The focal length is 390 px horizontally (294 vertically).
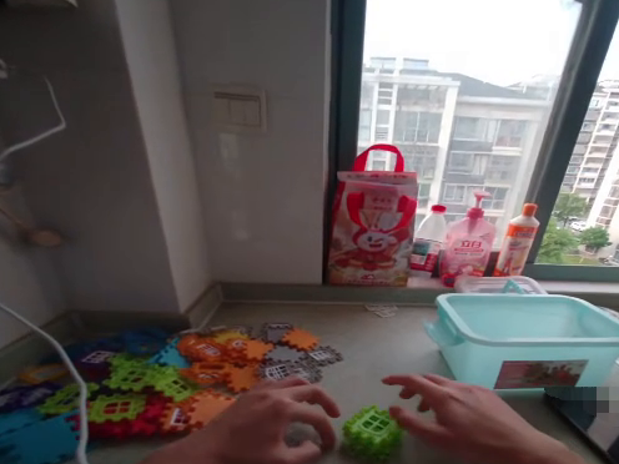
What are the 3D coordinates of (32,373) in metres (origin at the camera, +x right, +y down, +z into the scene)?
(-0.364, 0.248, 0.523)

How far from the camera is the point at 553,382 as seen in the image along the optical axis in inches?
16.91

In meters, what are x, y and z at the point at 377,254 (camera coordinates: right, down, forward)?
(0.131, 0.058, 0.737)

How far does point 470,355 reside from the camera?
0.438m

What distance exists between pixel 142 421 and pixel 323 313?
383mm

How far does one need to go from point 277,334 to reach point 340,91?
22.94 inches

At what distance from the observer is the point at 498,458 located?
25.9 centimetres

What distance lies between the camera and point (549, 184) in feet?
2.556

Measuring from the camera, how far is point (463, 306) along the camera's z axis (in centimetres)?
53.8

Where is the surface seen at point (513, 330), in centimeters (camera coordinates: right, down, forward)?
(29.9, 18.6, 50.6)

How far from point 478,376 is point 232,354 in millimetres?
342

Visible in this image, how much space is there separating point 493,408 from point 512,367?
6.02 inches

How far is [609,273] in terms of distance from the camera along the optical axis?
89.7 centimetres

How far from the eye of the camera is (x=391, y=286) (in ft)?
2.526

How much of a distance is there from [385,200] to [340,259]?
17.0 cm

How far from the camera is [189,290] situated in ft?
2.211

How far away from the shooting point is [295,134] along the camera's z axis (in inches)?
48.37
